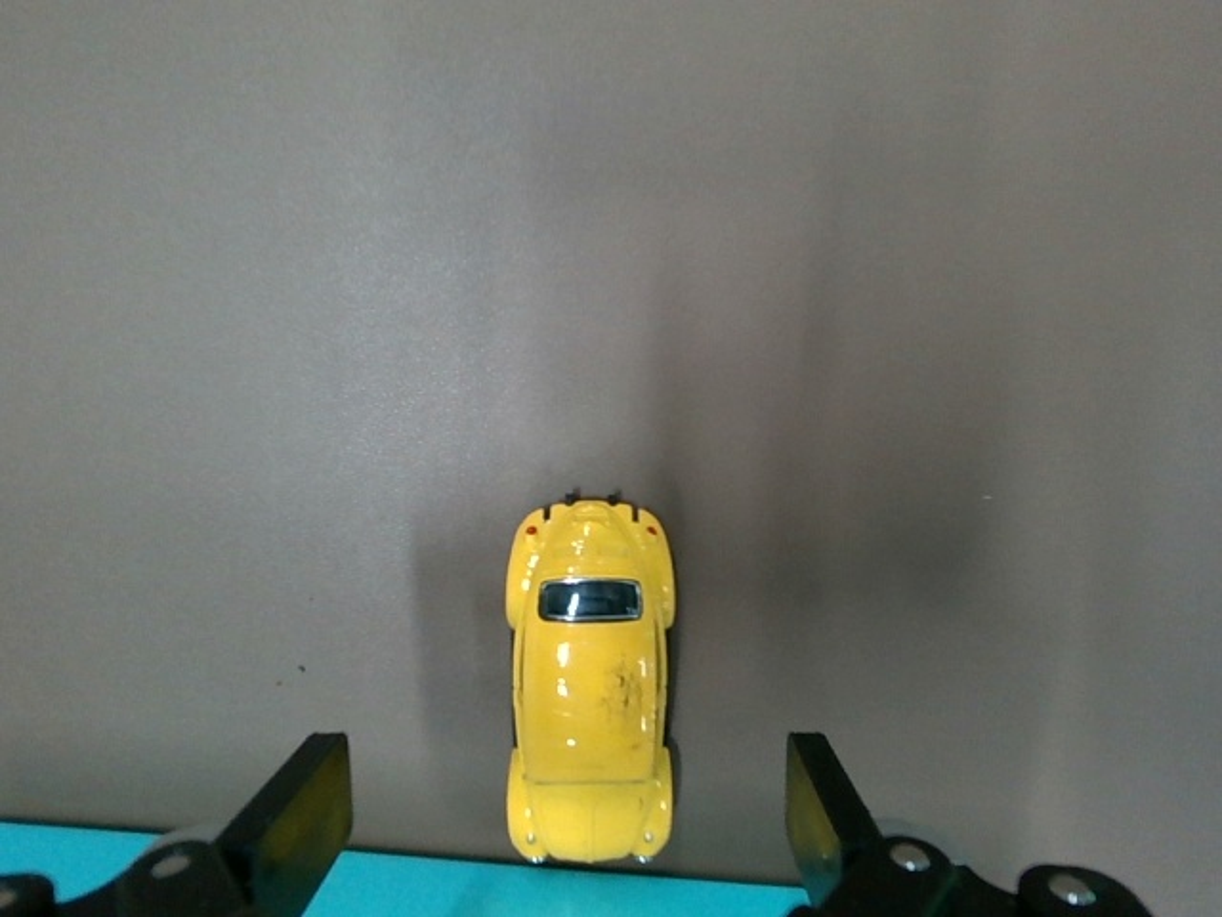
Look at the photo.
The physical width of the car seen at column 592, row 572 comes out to 1.6 inches.
